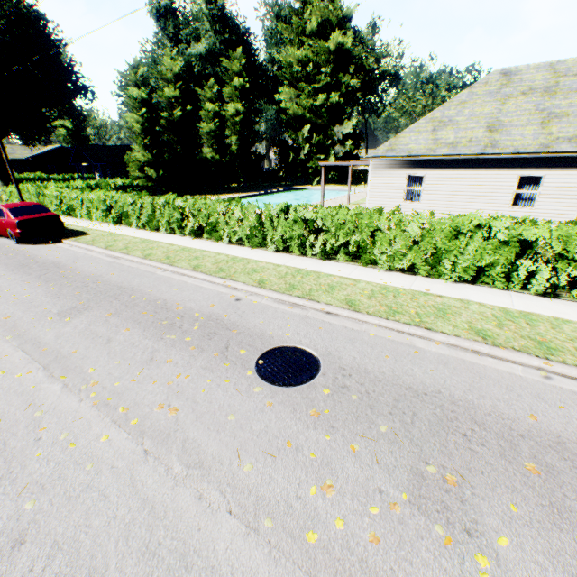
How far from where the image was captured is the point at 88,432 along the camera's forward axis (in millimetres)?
3807

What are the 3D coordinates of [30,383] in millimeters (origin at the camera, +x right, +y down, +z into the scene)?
(-4190, 1543, 4680)

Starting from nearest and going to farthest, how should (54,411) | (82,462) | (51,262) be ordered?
(82,462)
(54,411)
(51,262)

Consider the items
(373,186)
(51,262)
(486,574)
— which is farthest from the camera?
(373,186)

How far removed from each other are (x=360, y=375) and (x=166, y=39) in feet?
194

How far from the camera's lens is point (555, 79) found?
1442cm

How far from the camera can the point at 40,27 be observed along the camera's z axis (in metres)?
33.4

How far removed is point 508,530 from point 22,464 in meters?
5.27

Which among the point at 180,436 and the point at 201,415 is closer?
the point at 180,436

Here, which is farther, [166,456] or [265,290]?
[265,290]

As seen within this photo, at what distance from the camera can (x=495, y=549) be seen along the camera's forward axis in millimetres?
2594

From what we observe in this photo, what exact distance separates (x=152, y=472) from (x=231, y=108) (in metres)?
43.6

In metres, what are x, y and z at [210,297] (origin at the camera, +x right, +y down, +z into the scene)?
(-2.07, 0.23, 7.65)

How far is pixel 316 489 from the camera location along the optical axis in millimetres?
3090

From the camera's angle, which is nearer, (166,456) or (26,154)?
(166,456)

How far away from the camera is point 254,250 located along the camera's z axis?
11.3 metres

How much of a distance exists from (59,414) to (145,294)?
164 inches

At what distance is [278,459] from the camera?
3.42 m

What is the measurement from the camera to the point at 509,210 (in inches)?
557

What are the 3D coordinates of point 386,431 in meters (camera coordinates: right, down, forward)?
(1.27, 1.86, 3.75)

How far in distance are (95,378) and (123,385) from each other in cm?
59

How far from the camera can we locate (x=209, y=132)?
35125 mm

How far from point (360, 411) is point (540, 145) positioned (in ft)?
51.6
